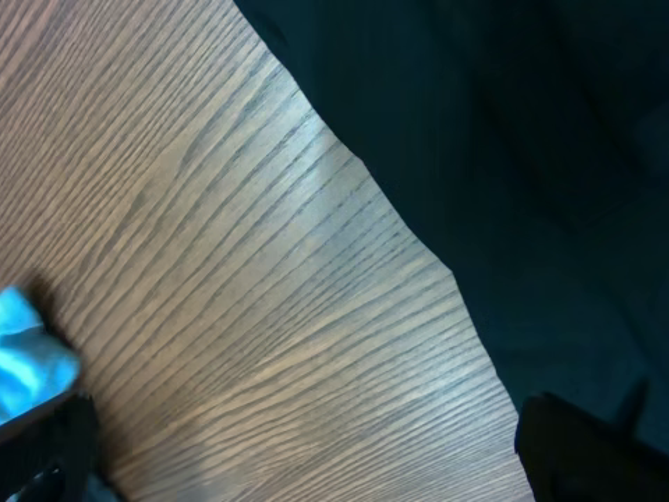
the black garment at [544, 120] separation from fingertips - 143 mm
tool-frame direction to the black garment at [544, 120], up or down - up
